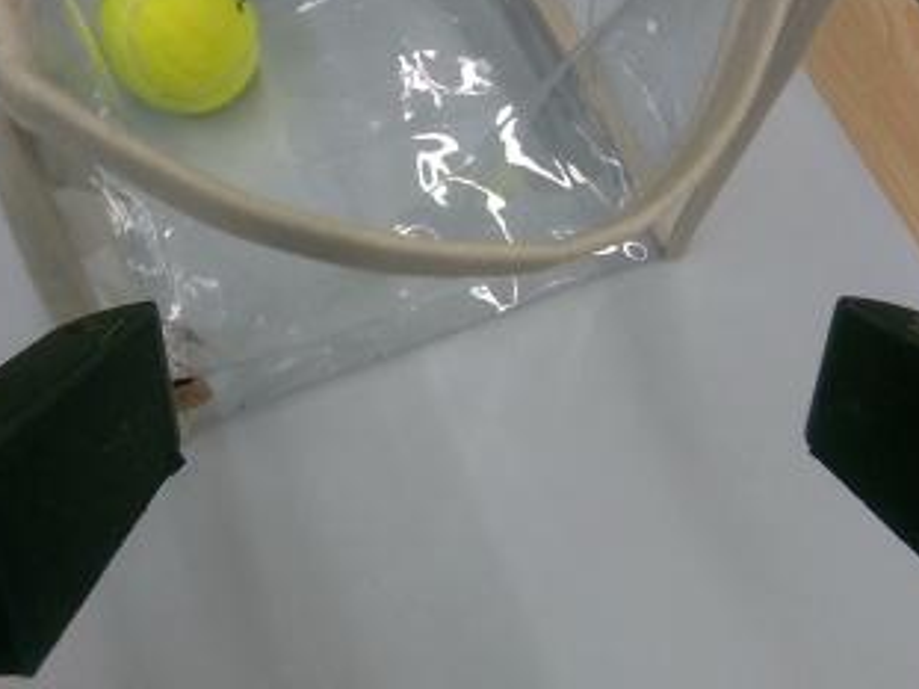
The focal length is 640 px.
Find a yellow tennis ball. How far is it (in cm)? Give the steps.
Position in the image: (178, 25)
Endpoints: (104, 45), (258, 45)
Size in the image = 258 - 104 = 154 px
Real size ~ 6.2 cm
Depth = focal length * real size / size in the image = 640 * 6.2 / 154 = 25.8 cm
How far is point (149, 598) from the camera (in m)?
0.27
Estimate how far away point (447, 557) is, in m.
0.27
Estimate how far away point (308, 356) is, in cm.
28.9
